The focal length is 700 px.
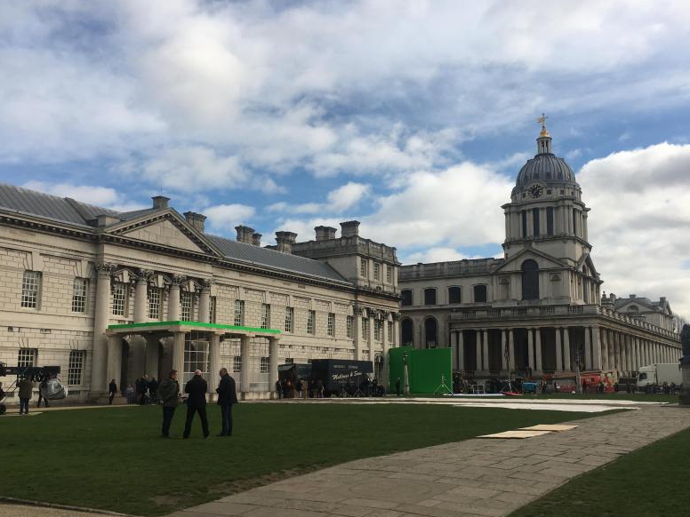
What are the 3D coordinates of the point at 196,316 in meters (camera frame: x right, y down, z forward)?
(-10.43, 4.13, 49.76)

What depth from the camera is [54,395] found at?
37284 mm

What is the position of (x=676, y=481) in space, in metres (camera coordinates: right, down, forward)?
(4.96, 3.35, 10.32)

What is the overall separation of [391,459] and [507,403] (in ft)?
83.4

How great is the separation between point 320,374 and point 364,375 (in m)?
4.93

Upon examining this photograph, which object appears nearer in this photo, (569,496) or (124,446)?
(569,496)

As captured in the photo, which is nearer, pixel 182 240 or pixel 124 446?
pixel 124 446

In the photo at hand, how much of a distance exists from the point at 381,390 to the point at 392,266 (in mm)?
21914

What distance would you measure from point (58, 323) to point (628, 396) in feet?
126

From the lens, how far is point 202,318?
161ft

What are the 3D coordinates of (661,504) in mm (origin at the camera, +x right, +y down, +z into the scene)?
(4024, 3123, 8751)

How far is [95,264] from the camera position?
141 ft

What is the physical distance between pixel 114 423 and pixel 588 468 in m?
16.0

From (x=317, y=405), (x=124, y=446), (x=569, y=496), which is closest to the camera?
(x=569, y=496)

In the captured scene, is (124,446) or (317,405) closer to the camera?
(124,446)

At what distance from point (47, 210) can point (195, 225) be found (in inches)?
624

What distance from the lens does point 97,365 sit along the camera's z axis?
137ft

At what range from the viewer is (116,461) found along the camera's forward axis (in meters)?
13.1

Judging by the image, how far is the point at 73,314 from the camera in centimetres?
4138

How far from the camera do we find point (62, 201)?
44.6 m

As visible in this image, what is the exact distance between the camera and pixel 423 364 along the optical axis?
61.0 meters

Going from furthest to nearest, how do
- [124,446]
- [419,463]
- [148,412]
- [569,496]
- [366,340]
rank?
1. [366,340]
2. [148,412]
3. [124,446]
4. [419,463]
5. [569,496]

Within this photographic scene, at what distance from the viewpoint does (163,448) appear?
594 inches
